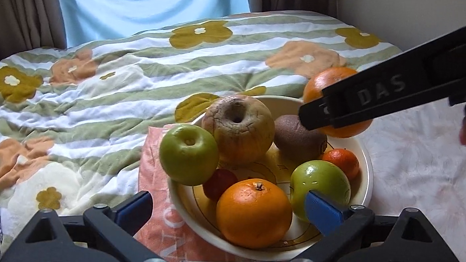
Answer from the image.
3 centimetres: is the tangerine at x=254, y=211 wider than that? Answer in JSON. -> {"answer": true}
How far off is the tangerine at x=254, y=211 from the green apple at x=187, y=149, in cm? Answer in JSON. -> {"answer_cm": 7.1}
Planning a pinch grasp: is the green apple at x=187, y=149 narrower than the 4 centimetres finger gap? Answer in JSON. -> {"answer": false}
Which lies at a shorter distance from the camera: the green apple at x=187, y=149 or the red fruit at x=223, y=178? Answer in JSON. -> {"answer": "green apple"}
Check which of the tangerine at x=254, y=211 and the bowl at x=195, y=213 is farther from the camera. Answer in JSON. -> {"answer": "bowl"}
